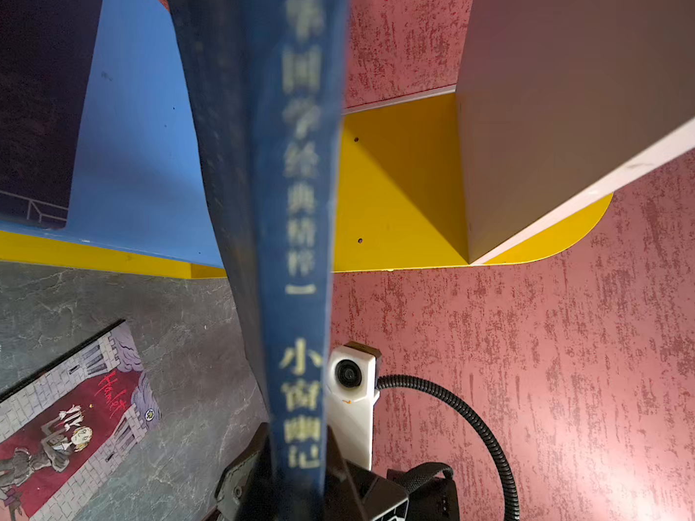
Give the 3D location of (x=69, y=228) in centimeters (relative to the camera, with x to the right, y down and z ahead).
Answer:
(-16.3, -1.8, 17.1)

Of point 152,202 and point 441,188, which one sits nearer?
point 152,202

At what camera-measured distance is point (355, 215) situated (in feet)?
1.435

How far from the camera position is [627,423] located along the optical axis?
72.6 centimetres

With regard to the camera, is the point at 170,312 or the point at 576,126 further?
the point at 170,312

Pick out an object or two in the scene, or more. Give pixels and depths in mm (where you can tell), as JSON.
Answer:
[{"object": "navy book", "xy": [290, 220]}, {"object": "pink book", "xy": [44, 438], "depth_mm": 265}]

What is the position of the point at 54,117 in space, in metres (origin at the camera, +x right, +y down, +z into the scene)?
(-0.151, -0.069, 0.149)

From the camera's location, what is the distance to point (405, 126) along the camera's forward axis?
1.428 feet

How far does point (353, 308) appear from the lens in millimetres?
831

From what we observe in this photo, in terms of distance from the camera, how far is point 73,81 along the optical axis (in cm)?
15.6

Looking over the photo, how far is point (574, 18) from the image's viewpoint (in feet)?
0.451

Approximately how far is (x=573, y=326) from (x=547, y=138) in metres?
0.706

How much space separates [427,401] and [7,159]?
0.813m

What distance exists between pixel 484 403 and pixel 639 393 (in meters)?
0.267

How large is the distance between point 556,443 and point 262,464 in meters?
0.848

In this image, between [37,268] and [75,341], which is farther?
[75,341]

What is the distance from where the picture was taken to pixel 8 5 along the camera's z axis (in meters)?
0.125

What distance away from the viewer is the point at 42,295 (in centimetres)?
27.2
